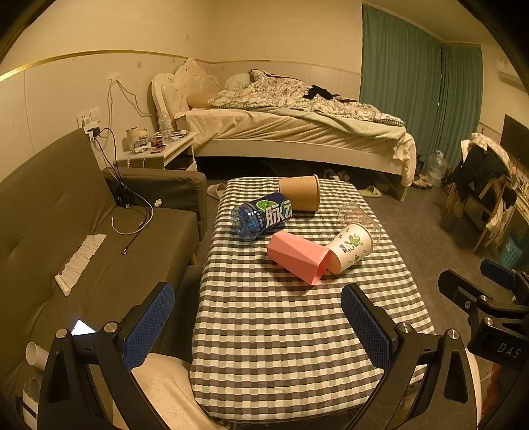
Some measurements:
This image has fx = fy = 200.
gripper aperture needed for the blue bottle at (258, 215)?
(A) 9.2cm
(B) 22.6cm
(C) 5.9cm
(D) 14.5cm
C
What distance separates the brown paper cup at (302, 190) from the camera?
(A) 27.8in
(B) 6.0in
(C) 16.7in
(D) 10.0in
C
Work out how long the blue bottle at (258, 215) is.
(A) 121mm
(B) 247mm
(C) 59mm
A
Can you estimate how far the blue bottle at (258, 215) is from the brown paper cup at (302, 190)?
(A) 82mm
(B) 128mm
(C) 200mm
B
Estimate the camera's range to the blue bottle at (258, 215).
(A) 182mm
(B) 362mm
B
